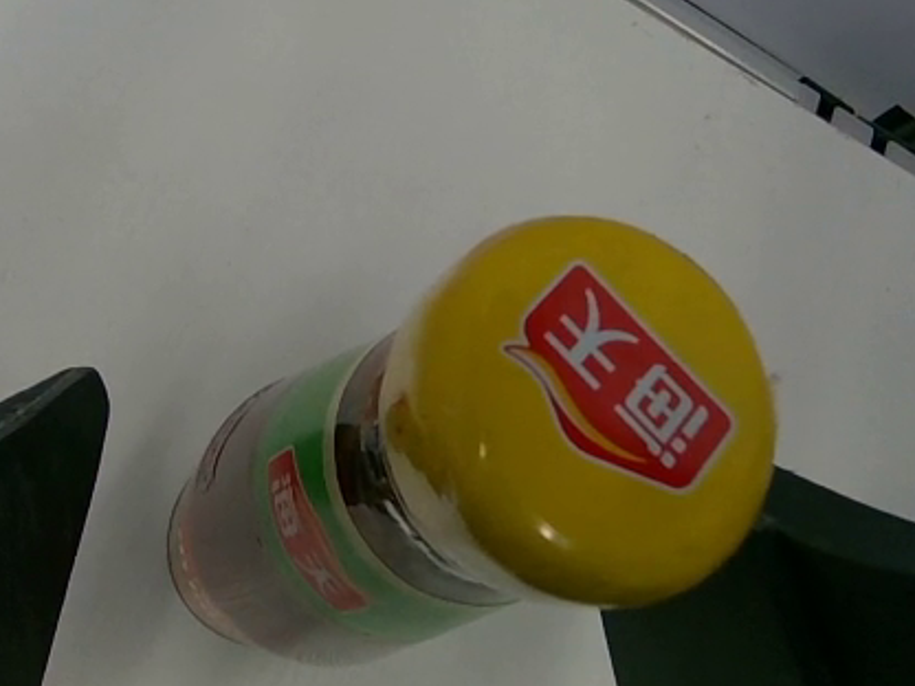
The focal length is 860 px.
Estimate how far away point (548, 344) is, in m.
0.07
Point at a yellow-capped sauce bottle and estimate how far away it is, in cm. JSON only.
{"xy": [557, 434], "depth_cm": 6.5}
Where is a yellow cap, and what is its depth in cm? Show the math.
Location: (577, 394)
Opposite edges: (447, 276), (733, 546)
Size in the image = √((733 - 447)² + (546 - 276)²) = 393 px
True size ≈ 3.2 cm
Distance from the camera = focal length · true size / size in the image = 860 · 3.2 / 393 = 7.0 cm
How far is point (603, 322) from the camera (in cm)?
6.9
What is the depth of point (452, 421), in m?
0.07
